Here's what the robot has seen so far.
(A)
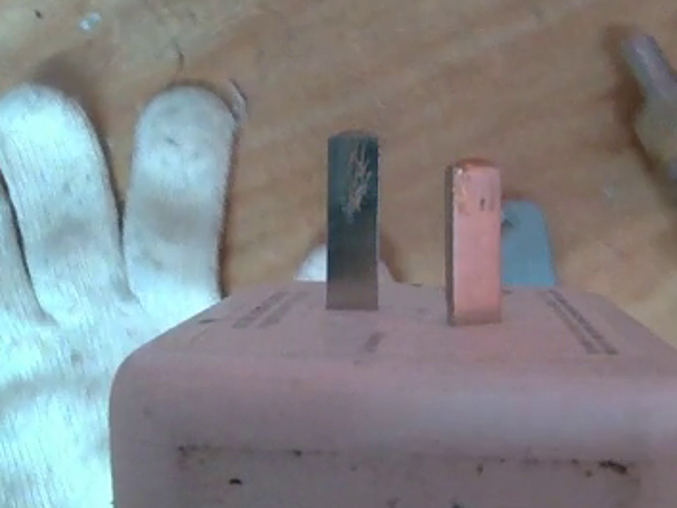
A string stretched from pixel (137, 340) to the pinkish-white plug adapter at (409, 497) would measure 7 in.
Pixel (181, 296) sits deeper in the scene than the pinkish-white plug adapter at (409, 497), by 6 in.
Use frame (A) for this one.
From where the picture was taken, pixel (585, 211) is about 8 in away.
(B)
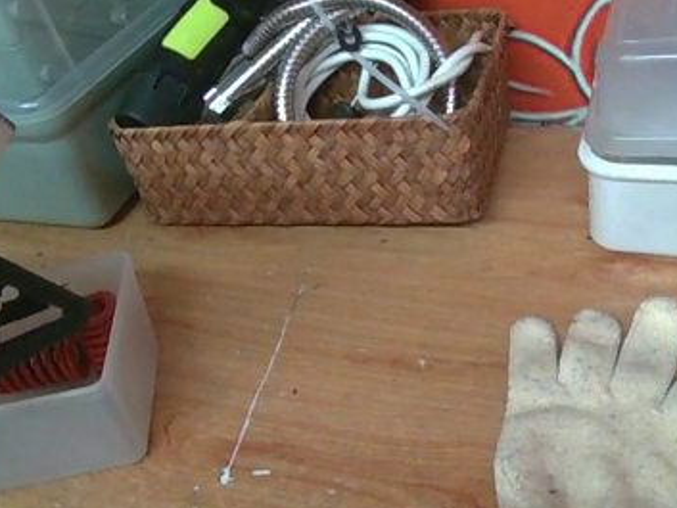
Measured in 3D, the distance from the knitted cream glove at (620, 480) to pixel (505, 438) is 2 in.
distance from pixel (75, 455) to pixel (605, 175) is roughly 13 in
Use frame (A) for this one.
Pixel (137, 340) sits 9 in from the camera.
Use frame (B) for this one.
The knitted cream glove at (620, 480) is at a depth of 13 in.
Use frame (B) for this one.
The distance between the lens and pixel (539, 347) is 16 in.
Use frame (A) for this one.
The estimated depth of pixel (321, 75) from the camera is 9 in.
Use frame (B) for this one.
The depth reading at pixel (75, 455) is 16 in.
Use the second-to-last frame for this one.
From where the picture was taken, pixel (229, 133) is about 9 in away.
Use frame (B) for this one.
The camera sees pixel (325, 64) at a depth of 21 in.
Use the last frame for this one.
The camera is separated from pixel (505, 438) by 14 in.
